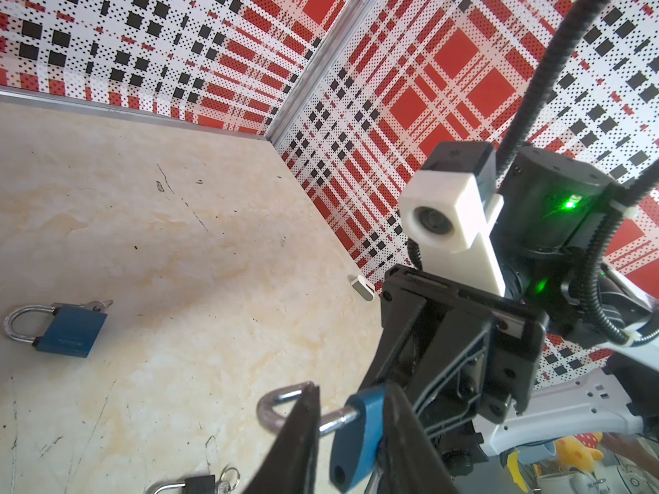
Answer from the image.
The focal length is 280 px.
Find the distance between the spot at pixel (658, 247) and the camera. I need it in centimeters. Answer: The camera is 48.0 cm from the spot at pixel (658, 247).
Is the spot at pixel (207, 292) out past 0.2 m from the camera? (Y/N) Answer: Y.
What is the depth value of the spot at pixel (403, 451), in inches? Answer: Maybe 2.5 in.
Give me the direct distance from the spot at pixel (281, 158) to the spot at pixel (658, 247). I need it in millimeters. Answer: It comes to 861 mm.
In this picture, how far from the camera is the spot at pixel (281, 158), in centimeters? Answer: The depth is 81.0 cm.
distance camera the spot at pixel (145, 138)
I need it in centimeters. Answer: I'd estimate 53.1 cm.
